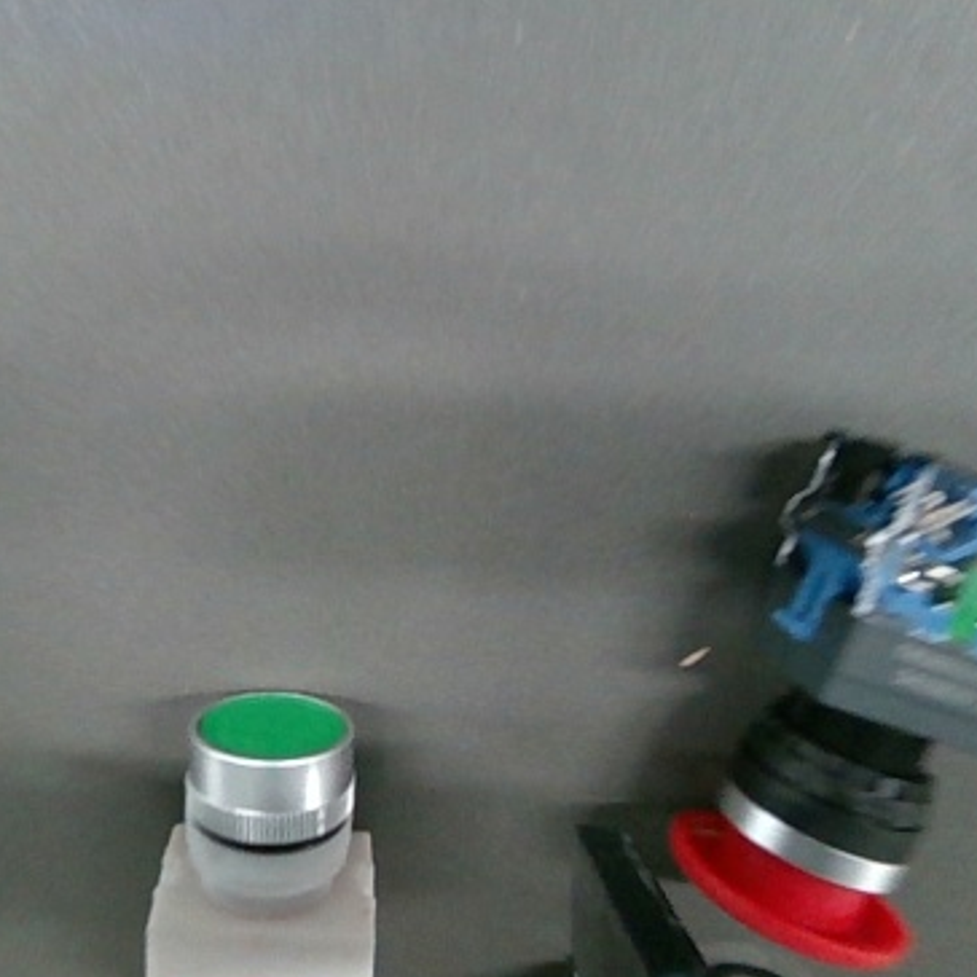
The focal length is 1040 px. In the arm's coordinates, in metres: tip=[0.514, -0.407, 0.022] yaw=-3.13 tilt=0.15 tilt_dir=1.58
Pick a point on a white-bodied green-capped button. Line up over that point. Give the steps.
White-bodied green-capped button: at (259, 887)
Where the gripper would land: (273, 895)
Error right in the image ≈ -0.002 m
Error up in the image ≈ 0.003 m
Image right, in the arm's axes = (cos(yaw), sin(yaw)) = (cos(-3.13), sin(-3.13)) = (-1.000, -0.012)
Image up, in the arm's axes = (-sin(yaw), cos(yaw)) = (0.012, -1.000)
Move = error right × image right + error up × image up = -0.002 × (-1.000, -0.012) + 0.003 × (0.012, -1.000) = (0.002, -0.003) m
New position = tip + move = (0.514, -0.407) + (0.002, -0.003) = (0.516, -0.410) m
Distance to move = √(0.002² + (-0.003)²) = 0.004 m
Lined up before the move (within 0.02 m)? 0.004 < 0.02, so yes
